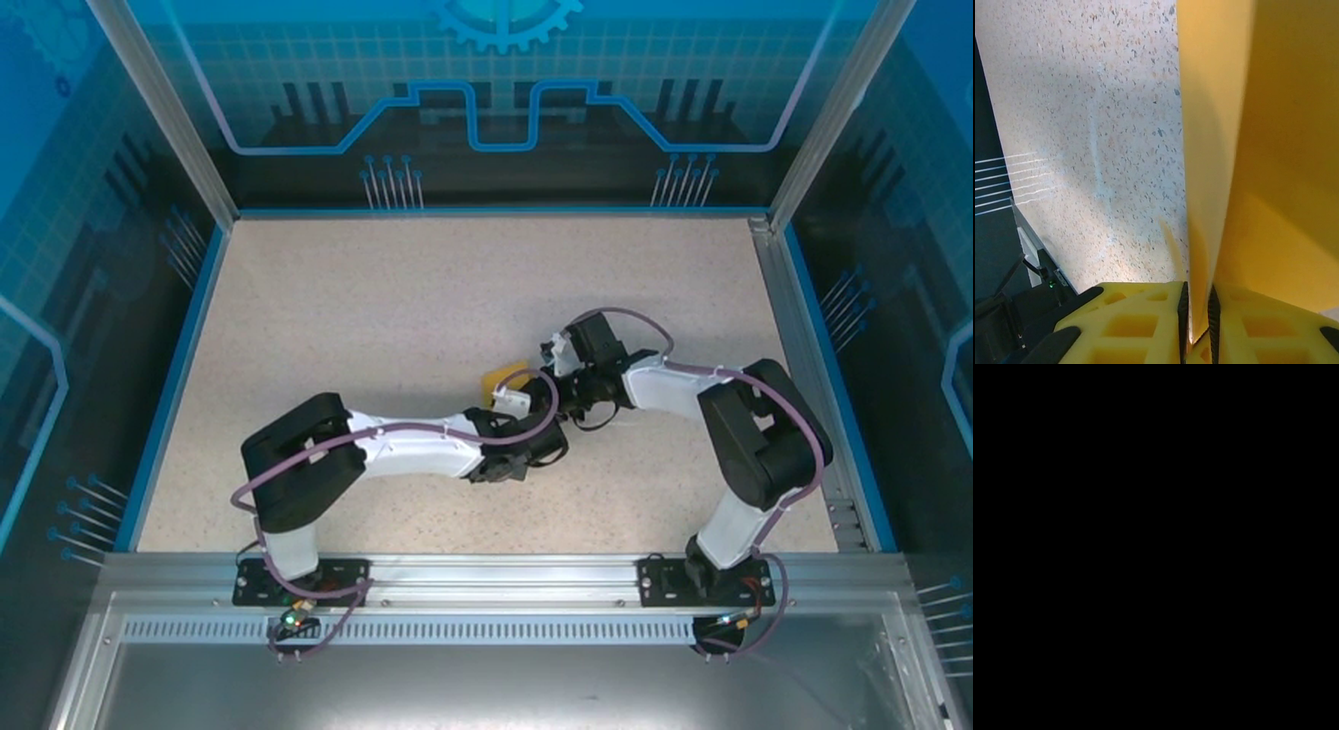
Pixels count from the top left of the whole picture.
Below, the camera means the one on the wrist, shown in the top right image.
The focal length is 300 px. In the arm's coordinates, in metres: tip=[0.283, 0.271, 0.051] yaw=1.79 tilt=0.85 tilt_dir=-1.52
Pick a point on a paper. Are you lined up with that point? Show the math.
Paper: at (1314, 152)
Spot straight below the gripper: (1270, 250)
Offset right in the image: about 0.012 m
Offset up in the image: about 0.041 m
Image right, in the arm's axes = (cos(yaw), sin(yaw)) = (cos(1.79), sin(1.79)) = (-0.217, 0.976)
Image up, in the arm's axes = (-sin(yaw), cos(yaw)) = (-0.976, -0.217)
Move = offset right * image right + offset up * image up = 0.012 * (-0.217, 0.976) + 0.041 * (-0.976, -0.217) = (-0.043, 0.003) m
Goal = tip + move = (0.283, 0.271) + (-0.043, 0.003) = (0.240, 0.274) m
Length of the move = sqrt((-0.043)^2 + 0.003^2) = 0.043 m
Lined up (within 0.02 m)? 0.043 >= 0.02, so no
